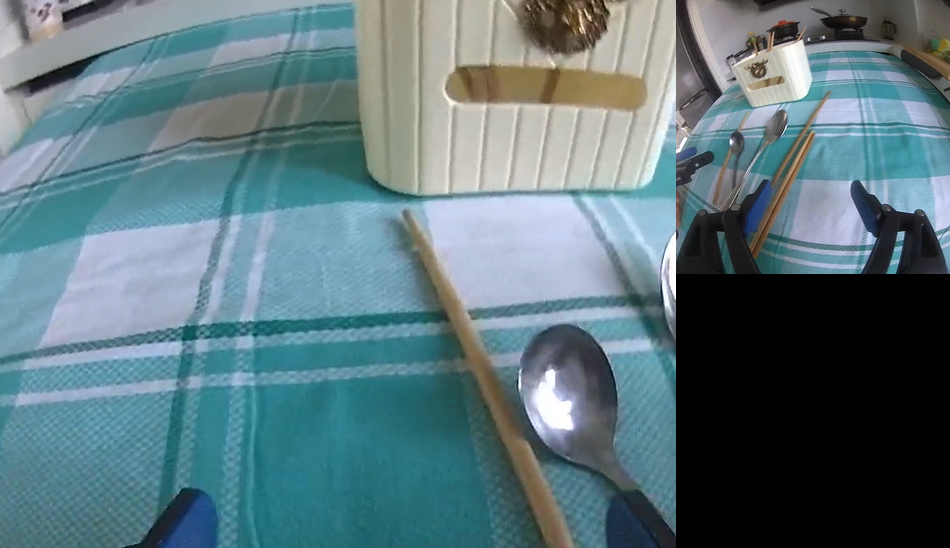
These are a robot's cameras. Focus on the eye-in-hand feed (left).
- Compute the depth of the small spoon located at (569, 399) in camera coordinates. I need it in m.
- about 0.135 m
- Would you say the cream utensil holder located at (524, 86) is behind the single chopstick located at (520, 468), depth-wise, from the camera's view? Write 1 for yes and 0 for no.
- 1
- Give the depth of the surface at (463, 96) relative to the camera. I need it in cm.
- about 20.6 cm
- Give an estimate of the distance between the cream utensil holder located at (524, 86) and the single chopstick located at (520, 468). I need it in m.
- about 0.159 m
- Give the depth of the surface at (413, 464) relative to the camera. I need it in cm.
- about 14.0 cm
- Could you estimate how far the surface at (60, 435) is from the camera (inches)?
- about 6.3 in
